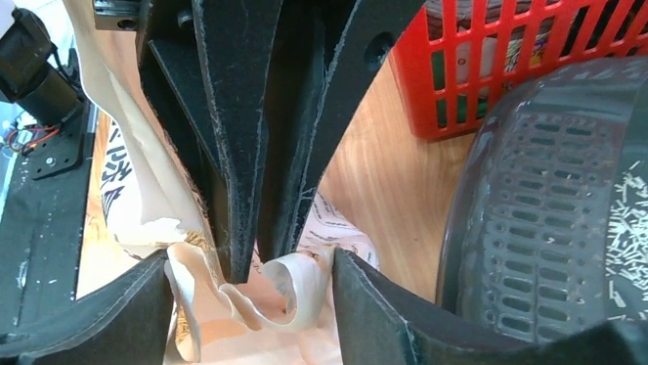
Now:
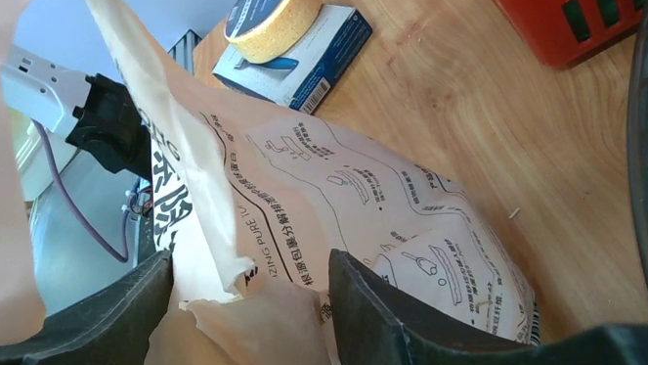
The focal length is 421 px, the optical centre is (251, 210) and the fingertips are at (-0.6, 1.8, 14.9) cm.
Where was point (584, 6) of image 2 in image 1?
[449, 105]
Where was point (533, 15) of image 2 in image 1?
[417, 100]
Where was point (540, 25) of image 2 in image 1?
[419, 109]
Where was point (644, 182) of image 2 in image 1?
[450, 245]
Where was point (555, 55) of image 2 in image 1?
[422, 131]
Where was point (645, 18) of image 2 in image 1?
[481, 126]
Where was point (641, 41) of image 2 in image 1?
[476, 139]
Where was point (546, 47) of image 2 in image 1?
[418, 124]
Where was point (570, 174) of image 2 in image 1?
[408, 223]
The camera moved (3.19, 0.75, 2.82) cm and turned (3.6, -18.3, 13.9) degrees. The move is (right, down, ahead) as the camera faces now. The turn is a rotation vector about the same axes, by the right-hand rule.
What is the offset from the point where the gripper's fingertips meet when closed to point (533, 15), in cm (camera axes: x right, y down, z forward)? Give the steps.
In image 1: (417, 100)
Lens distortion: small
Without the rotation = (417, 100) rotated by (-3.6, 18.3, -13.9) degrees = (558, 49)
Shift in y = 49 - 15 = 34 px
Pixels from centre = 49 - 210 = -161 px
Depth = (focal length * move down - pixels from centre * move ahead) / shift = (421 * 0.75 - (-161) * 2.82) / 34 = (315.75 - (-454.02)) / 34 = 769.77 / 34 = 22.6 cm
Right of the camera ≈ 15.3 cm
Down from the camera ≈ -10.6 cm
From the fingertips = (right, down, depth) - fingertips = (15.3, -10.6, 22.6) - (-0.6, 1.8, 14.9) = (15.9, -12.4, 7.7) cm
Between the fingers? no
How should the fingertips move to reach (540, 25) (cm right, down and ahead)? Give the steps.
In image 1: (419, 109)
Lens distortion: small
Without the rotation = (419, 109) rotated by (-3.6, 18.3, -13.9) degrees = (563, 58)
Shift in y = 58 - 25 = 33 px
Pixels from centre = 58 - 210 = -152 px
Depth = (focal length * move down - pixels from centre * move ahead) / shift = (421 * 0.75 - (-152) * 2.82) / 33 = (315.75 - (-428.64)) / 33 = 744.39 / 33 = 22.6 cm
Right of the camera ≈ 15.7 cm
Down from the camera ≈ -10.0 cm
From the fingertips = (right, down, depth) - fingertips = (15.7, -10.0, 22.6) - (-0.6, 1.8, 14.9) = (16.3, -11.8, 7.7) cm
Between the fingers? no
